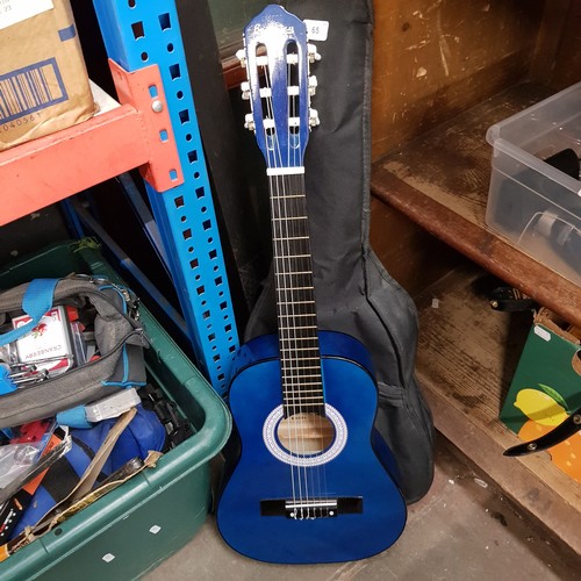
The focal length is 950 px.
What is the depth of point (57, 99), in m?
1.066
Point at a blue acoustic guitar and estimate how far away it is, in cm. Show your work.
Location: (300, 367)
Opposite edges: (272, 9), (314, 558)
Size in the image = √((314 − 272)² + (558 − 9)²) = 551 px
Actual size ≈ 81.9 cm
Depth = focal length × actual size ÷ size in the image = 950 × 81.9 ÷ 551 = 141.2 cm
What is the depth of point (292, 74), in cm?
121.0
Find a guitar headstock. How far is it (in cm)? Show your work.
Location: (279, 86)
Opposite edges: (273, 5), (282, 171)
Size in the image = √((282 − 273)² + (171 − 5)²) = 166 px
Actual size ≈ 20.9 cm
Depth = focal length × actual size ÷ size in the image = 950 × 20.9 ÷ 166 = 119.6 cm
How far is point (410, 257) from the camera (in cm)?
171.0
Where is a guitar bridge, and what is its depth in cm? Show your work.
Location: (311, 507)
Opposite edges: (260, 509), (361, 506)
Size in the image = √((361 − 260)² + (509 − 506)²) = 101 px
Actual size ≈ 15.7 cm
Depth = focal length × actual size ÷ size in the image = 950 × 15.7 ÷ 101 = 147.7 cm
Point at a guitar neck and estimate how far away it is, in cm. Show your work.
Location: (294, 298)
Opposite edges: (285, 174), (303, 411)
Size in the image = √((303 − 285)² + (411 − 174)²) = 238 px
Actual size ≈ 33.4 cm
Depth = focal length × actual size ÷ size in the image = 950 × 33.4 ÷ 238 = 133.3 cm
